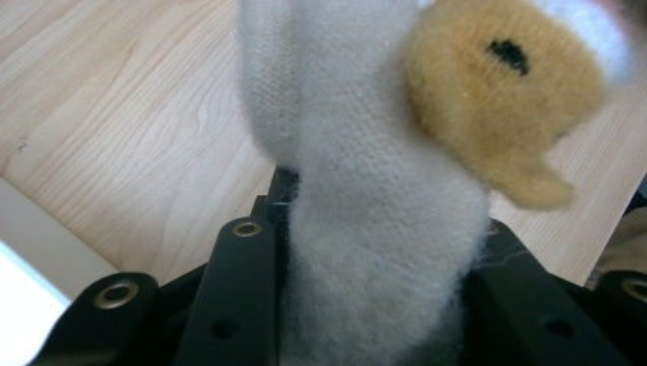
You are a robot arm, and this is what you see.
Operator: The point at column 174, row 84 — depth?
Options: 12 cm | 23 cm | 6 cm | 46 cm
Robot: 23 cm
Operator: If I'm looking through this camera, how far away is the plush toy seen at column 366, row 200?
Options: 4 cm | 11 cm | 6 cm | 2 cm
Robot: 6 cm
Operator: Which one is deeper in the image, the point at column 238, row 229 or the point at column 96, row 124?
Options: the point at column 238, row 229 | the point at column 96, row 124
Robot: the point at column 96, row 124
Operator: Judging from the image, how far is the point at column 309, row 124 from the point at column 391, row 163?
Options: 4 cm | 2 cm
Robot: 2 cm
Operator: The point at column 309, row 124 — depth?
Options: 16 cm | 7 cm | 10 cm | 5 cm
Robot: 7 cm
Operator: What distance is the point at column 391, row 163 from the camera at?
Options: 2 cm | 4 cm | 6 cm | 11 cm
Robot: 6 cm
Operator: Which object has the greater depth, the point at column 431, row 279 or the point at column 38, row 269?
Options: the point at column 38, row 269 | the point at column 431, row 279
Robot: the point at column 38, row 269
